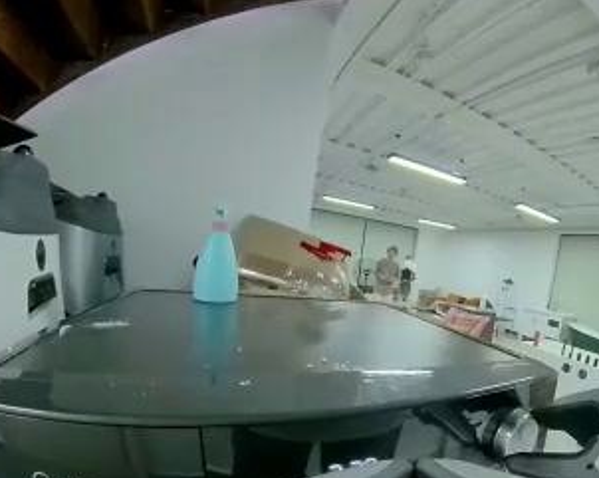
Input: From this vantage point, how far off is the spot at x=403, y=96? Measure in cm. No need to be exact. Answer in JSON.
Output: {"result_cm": 256}
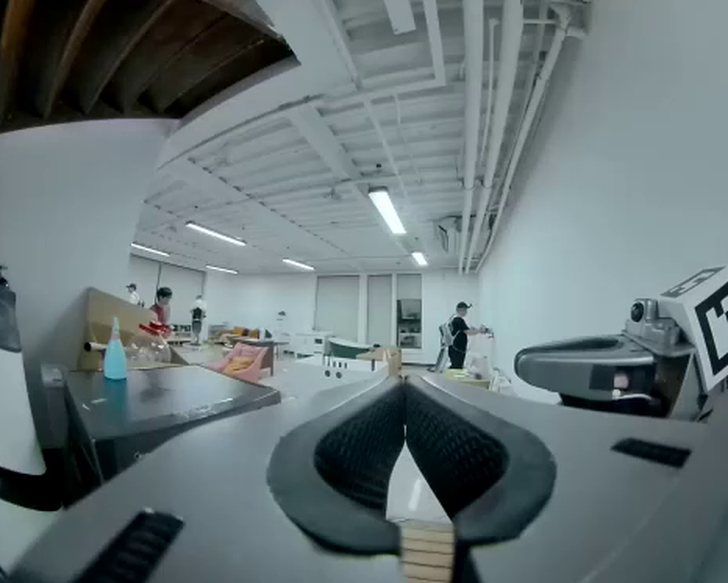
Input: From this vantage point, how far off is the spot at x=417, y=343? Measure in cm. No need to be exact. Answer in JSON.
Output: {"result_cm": 493}
